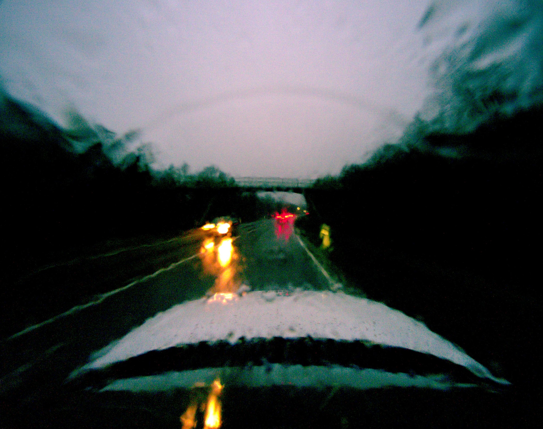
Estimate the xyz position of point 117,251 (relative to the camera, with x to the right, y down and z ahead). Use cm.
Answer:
(-710, 170, 913)

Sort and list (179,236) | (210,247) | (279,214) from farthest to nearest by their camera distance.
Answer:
(279,214), (179,236), (210,247)

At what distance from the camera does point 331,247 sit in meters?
9.04

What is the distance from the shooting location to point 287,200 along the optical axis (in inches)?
1878

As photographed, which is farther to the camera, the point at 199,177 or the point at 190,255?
the point at 199,177

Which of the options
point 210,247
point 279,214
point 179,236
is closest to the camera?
point 210,247

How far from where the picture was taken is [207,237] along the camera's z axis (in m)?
15.9

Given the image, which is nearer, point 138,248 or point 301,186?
point 138,248

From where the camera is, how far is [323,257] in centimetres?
740

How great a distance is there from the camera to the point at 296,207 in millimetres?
47563

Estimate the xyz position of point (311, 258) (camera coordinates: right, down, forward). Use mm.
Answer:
(1250, 1545, 7070)

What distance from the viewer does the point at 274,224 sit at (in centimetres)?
3408

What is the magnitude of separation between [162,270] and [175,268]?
0.49 m

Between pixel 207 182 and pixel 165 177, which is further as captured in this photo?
pixel 207 182

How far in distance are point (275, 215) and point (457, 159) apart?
90.1ft

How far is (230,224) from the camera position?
16.7 meters

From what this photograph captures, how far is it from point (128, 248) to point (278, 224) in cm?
2554

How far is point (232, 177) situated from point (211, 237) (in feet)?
44.5

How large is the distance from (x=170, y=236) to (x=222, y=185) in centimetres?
1321

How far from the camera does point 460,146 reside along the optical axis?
7580mm

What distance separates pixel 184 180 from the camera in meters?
28.2

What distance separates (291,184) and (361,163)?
51.3 ft

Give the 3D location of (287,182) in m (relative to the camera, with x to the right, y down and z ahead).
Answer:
(1.82, -4.66, 30.70)
